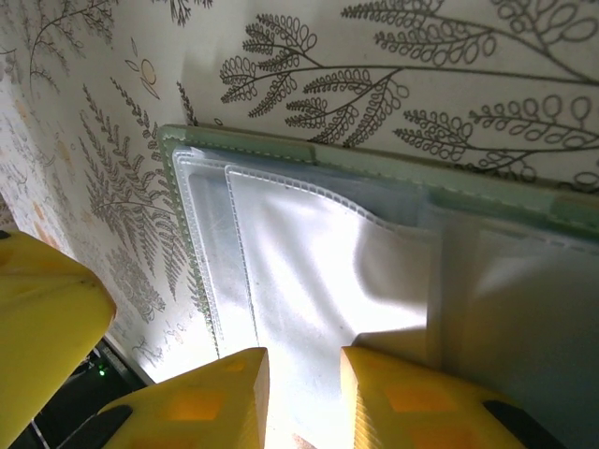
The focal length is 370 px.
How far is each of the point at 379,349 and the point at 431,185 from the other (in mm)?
43

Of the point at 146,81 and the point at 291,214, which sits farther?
the point at 146,81

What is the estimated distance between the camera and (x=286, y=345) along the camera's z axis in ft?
0.367

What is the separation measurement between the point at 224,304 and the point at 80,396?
0.310 m

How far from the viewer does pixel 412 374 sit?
73 millimetres

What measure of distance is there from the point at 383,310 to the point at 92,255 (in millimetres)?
251

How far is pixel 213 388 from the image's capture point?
70mm

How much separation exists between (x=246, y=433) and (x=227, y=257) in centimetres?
5.8

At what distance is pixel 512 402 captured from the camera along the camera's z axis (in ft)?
0.202

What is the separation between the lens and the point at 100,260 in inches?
9.88

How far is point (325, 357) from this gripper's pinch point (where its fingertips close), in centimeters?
0.9

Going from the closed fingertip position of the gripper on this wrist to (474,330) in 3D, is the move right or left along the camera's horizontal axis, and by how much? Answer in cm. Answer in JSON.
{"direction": "right", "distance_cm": 3.1}

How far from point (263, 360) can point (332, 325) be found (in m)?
0.020

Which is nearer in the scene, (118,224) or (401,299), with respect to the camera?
(401,299)

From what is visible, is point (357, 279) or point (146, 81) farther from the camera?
point (146, 81)

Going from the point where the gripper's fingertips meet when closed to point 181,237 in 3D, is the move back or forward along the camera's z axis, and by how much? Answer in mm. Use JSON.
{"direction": "forward", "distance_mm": 51}

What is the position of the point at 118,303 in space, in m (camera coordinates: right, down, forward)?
(-0.136, 0.059, 0.268)

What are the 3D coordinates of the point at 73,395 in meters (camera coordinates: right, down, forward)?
(-0.216, 0.162, 0.341)

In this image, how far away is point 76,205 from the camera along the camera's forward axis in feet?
0.762

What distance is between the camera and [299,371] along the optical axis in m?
0.114

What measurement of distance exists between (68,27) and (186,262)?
0.324ft

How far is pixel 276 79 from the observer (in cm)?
7.8

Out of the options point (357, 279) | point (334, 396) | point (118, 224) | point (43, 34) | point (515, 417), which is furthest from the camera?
point (118, 224)

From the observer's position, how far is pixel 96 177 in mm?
183

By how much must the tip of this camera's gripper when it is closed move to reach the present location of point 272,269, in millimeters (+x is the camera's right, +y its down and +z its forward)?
(-9, -23, 4)

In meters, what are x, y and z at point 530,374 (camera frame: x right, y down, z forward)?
(0.040, 0.027, 0.064)

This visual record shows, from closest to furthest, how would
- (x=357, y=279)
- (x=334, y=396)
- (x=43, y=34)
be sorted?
(x=357, y=279) → (x=334, y=396) → (x=43, y=34)
